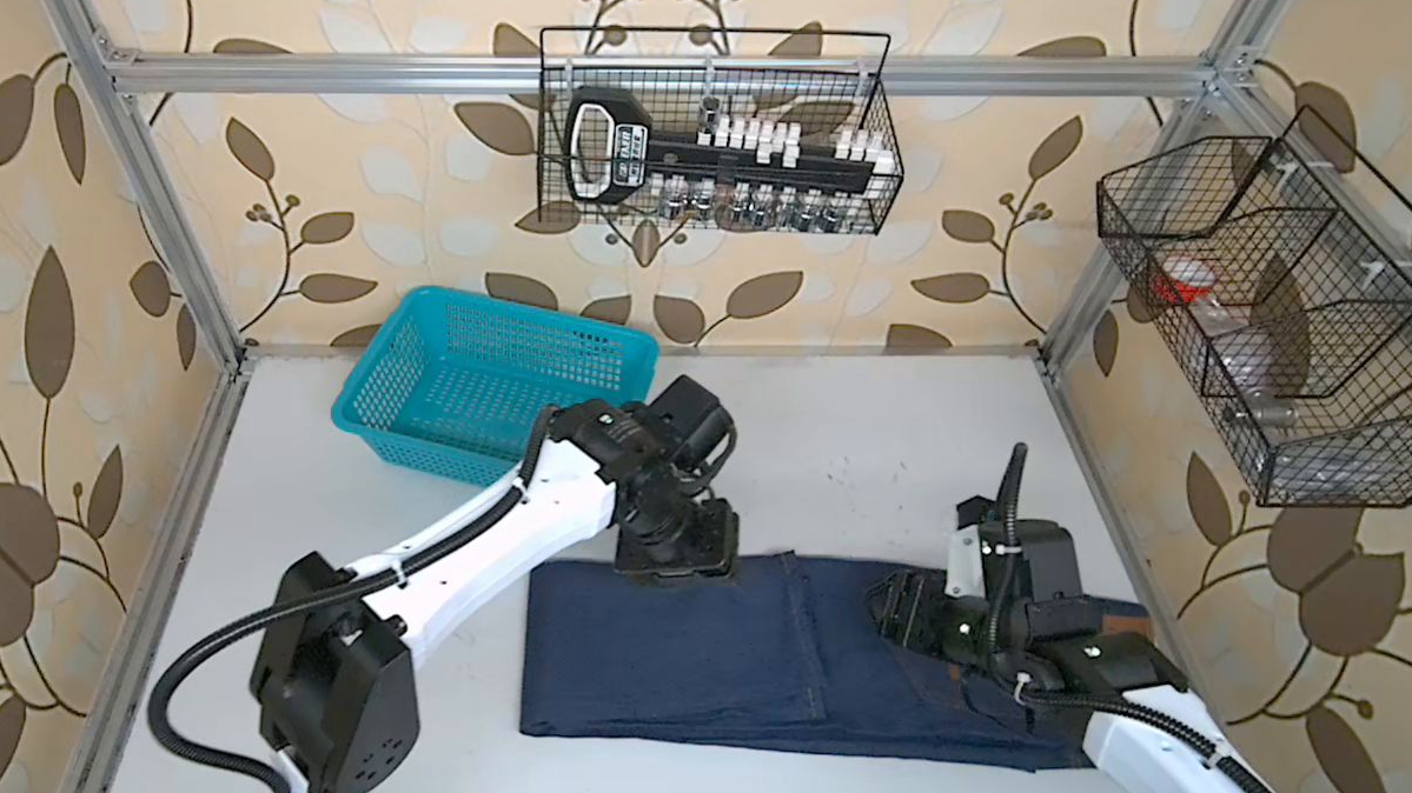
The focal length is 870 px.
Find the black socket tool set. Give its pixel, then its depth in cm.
(717, 168), 86.0 cm
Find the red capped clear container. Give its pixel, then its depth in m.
(1191, 278), 0.823 m
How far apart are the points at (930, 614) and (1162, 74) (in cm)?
65.1
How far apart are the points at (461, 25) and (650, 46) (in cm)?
20.2
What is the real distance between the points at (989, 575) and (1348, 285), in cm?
43.3
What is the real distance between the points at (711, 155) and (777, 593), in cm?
47.3
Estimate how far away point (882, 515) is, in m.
1.06
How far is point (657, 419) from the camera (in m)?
0.67
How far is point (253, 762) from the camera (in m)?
0.52
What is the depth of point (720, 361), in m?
1.24
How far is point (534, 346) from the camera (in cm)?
116.1
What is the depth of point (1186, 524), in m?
1.01
